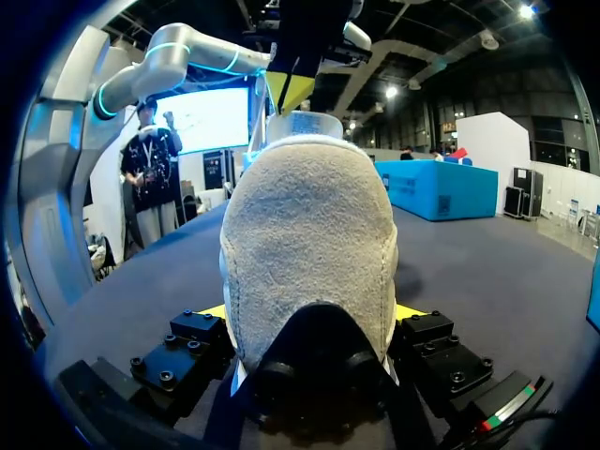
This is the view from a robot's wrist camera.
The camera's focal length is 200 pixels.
Tell me how far into the scene the surface at [459, 126] sits, measured from the camera. Reply in plain English.
It's roughly 151.4 in from the lens.

Please compute the straight-line distance between the surface at [329, 245] and the surface at [436, 245]. Reply in plain English.
I get 11.4 in.

Need the farther of the surface at [329, 245] and the surface at [436, 245] from the camera. Reply in plain English.
The surface at [436, 245], by depth.

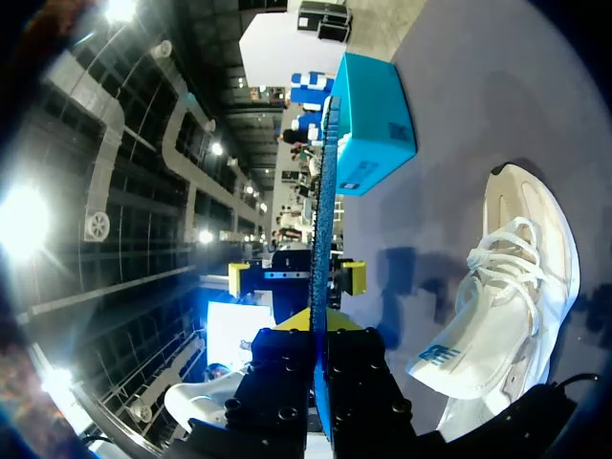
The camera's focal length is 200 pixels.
Tell me how far into the scene the surface at [291, 67] sits, measured from the camera. Reply in plain English.
It's roughly 146.9 in from the lens.

Please compute the straight-line distance between the surface at [441, 383] and the surface at [167, 284]. Reply in plain English.
I get 258.8 in.

Need the farther of the surface at [416, 178] and the surface at [441, 383] from the camera. Reply in plain English.
The surface at [416, 178], by depth.

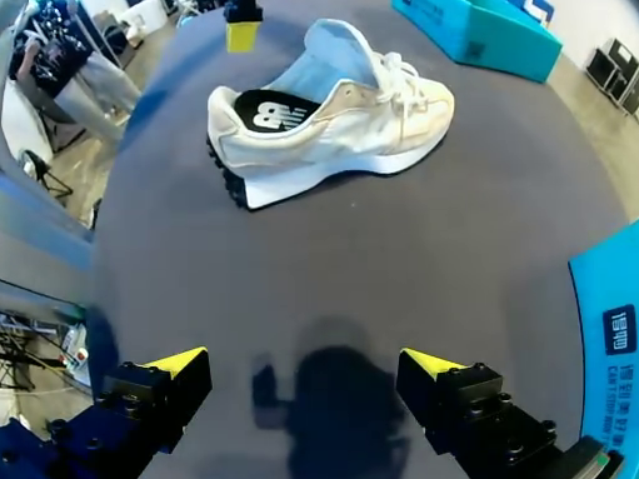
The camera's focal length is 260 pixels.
Tell me how far into the scene the surface at [454, 278] sits, measured from the camera. Reply in plain English.
It's roughly 9.3 in from the lens.

Please compute the straight-line distance between the surface at [454, 278] and the surface at [377, 403]. Reply in plain English.
I get 5.5 in.

Need the farther of the surface at [322, 151] and the surface at [96, 264] from the camera. Reply in plain English.
The surface at [96, 264], by depth.

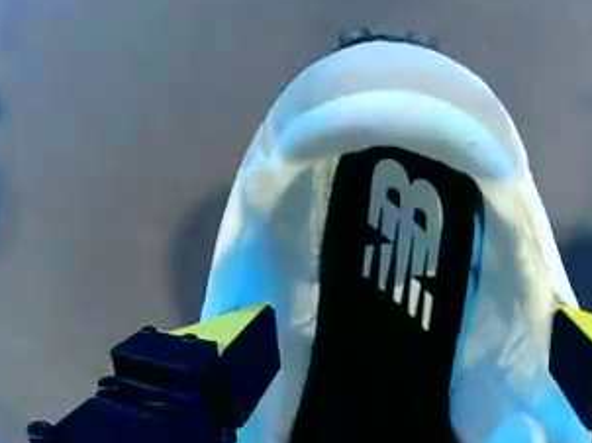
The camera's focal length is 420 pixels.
Tell me how far into the scene the surface at [208, 385] sits, measured from the camera. Reply in plain English.
It's roughly 3.0 in from the lens.

Please compute the straight-line distance between the surface at [208, 385] and the surface at [134, 147]. Reply in plain English.
I get 6.5 in.

Need the farther of the surface at [528, 22] and the surface at [134, 147] from the camera. Reply in plain English.
The surface at [134, 147], by depth.

